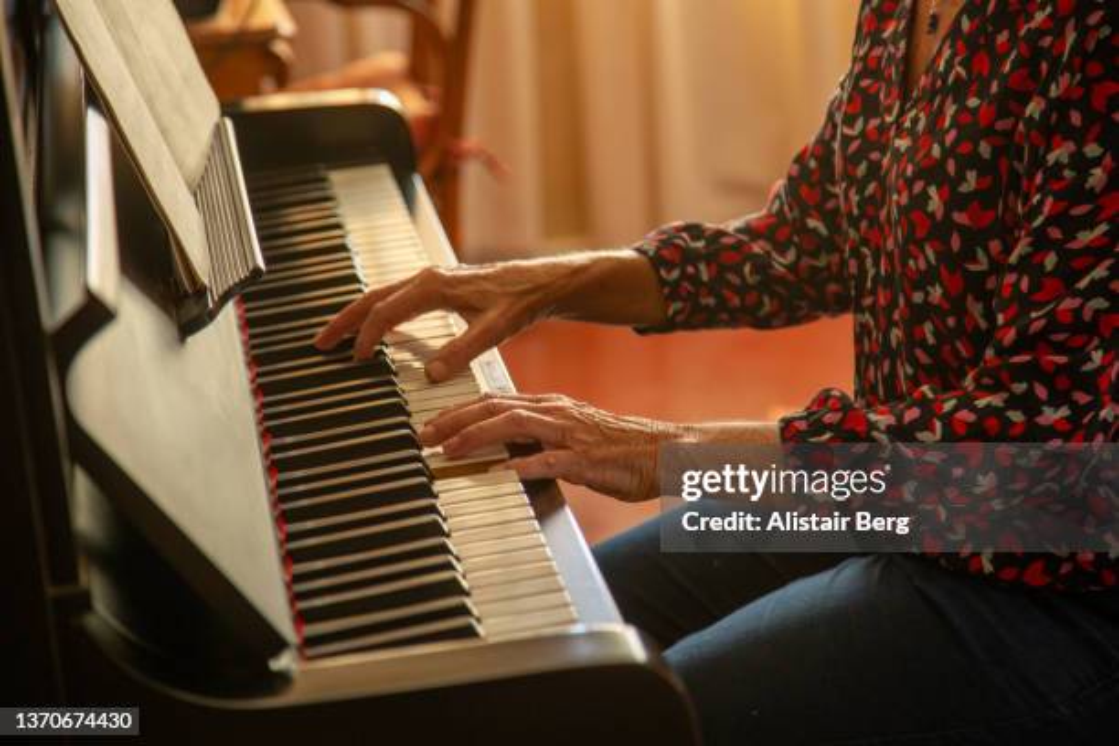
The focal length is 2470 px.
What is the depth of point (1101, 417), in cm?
208.5
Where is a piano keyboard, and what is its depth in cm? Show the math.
Pixel: (364, 443)
Endpoints: (284, 172), (445, 637)
Span in the image = √((445 − 284)² + (637 − 172)²) = 492 px
True span ≈ 42.0 cm
Depth = focal length × true span / span in the image = 2470 × 42.0 / 492 = 210.9 cm
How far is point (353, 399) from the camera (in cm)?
227.9
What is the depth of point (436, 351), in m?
2.399
